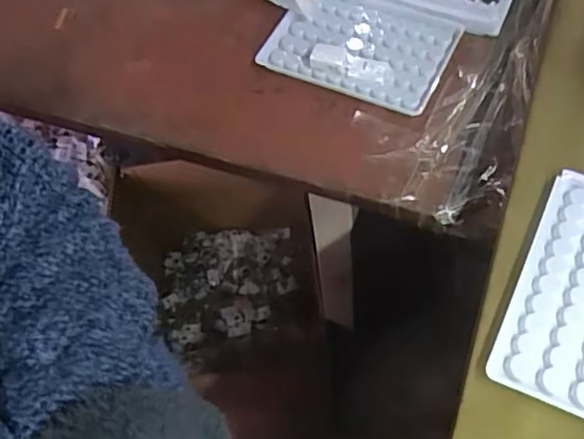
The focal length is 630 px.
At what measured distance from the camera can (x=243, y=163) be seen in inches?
16.89

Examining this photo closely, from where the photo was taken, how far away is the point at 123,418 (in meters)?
0.225

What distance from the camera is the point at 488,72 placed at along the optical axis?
0.434 m

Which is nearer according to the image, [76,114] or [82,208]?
[82,208]

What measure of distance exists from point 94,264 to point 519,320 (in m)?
0.210

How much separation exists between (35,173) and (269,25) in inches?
8.70

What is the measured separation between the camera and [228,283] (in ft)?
3.545

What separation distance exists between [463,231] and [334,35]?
177 millimetres

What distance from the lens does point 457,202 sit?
390 millimetres

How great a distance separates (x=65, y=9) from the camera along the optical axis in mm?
516

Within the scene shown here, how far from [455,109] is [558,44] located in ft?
0.251

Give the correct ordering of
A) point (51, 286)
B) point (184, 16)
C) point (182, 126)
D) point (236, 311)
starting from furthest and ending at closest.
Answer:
point (236, 311), point (184, 16), point (182, 126), point (51, 286)

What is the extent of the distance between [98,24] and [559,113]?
0.350 metres

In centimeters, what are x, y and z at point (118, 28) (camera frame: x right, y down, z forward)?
(-13.0, -14.5, 50.0)

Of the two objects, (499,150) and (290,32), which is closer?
(499,150)

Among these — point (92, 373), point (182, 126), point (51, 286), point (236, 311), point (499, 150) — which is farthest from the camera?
point (236, 311)

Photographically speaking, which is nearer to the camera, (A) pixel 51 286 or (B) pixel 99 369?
(B) pixel 99 369

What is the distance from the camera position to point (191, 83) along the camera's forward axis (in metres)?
0.475

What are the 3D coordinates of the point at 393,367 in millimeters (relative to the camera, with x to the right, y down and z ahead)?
(136, 196, 820)

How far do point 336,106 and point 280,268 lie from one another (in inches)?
26.03

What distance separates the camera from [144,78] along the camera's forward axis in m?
0.482

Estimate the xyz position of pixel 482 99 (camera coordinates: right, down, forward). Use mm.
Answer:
(131, -81, 421)

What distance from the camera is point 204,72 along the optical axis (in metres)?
0.477
